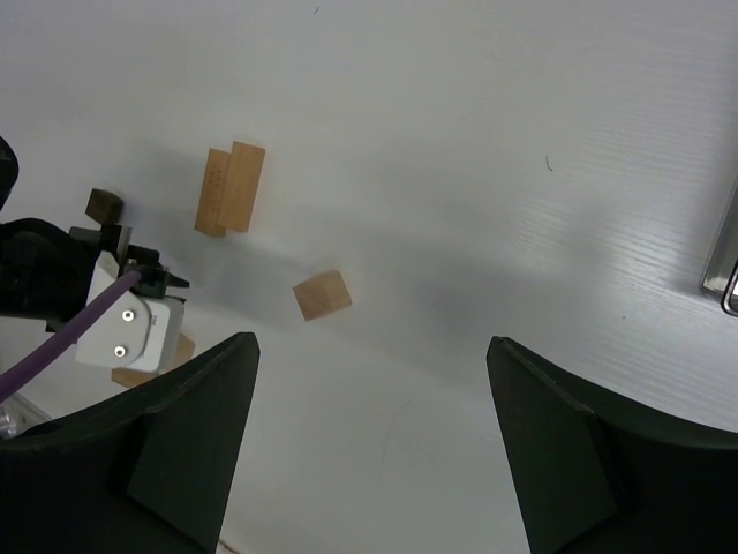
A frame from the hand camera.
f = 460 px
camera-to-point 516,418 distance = 4.7 in
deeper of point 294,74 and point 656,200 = Point 294,74
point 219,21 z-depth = 15.7 in
